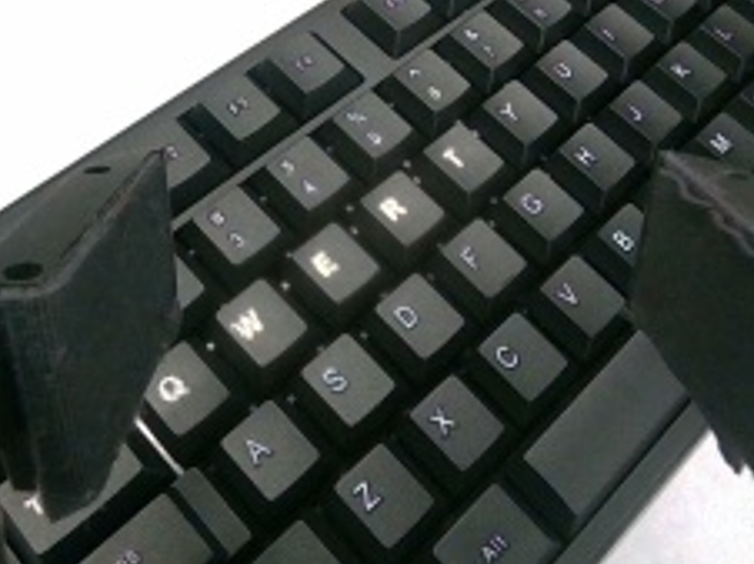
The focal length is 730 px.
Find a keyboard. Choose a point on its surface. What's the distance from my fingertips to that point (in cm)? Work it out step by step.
Where the fingertips would meet: at (389, 235), depth ≈ 10.8 cm
Keyboard: at (418, 428), depth ≈ 13.2 cm
Ahead = object depth − fingertip depth = 13.2 − 10.8 = 2.4 cm
Right of the fingertips ≈ 0.6 cm
Down from the fingertips ≈ 3.4 cm
Straight-line distance = √(ahead² + right² + down²) = √(2.4² + 0.6² + 3.4²) = 4.2 cm
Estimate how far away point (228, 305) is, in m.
0.138
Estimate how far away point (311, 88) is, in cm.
16.0
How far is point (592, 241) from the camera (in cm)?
15.2
